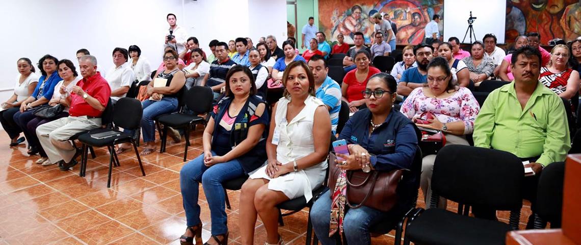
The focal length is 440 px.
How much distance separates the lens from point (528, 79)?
9.05ft

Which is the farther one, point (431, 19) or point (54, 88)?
point (431, 19)

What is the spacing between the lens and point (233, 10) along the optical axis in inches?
418

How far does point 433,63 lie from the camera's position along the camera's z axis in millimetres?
3297

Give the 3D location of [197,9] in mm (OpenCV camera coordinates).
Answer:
(-2182, -2636, 10250)

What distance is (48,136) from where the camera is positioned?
15.8 feet

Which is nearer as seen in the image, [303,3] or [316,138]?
[316,138]

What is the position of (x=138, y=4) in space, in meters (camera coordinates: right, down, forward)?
(-3.20, -2.49, 9.23)

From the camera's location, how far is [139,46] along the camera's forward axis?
935 cm

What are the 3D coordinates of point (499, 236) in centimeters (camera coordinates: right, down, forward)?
(95, 52, 199)

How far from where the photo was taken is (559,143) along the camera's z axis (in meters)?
2.62

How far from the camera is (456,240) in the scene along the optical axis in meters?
1.95

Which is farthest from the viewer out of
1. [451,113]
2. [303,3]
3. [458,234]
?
[303,3]

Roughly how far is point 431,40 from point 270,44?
5096 mm

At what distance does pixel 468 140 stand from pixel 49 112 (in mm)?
4533

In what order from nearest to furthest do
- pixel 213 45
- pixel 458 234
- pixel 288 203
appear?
pixel 458 234 → pixel 288 203 → pixel 213 45

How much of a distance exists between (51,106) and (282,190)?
388 cm

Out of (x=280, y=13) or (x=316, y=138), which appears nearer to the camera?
(x=316, y=138)

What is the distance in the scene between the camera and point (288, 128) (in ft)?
9.14

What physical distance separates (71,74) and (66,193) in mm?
1691

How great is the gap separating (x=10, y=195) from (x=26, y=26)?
474cm

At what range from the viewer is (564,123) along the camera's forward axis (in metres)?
2.67

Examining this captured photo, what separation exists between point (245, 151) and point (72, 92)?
300 cm
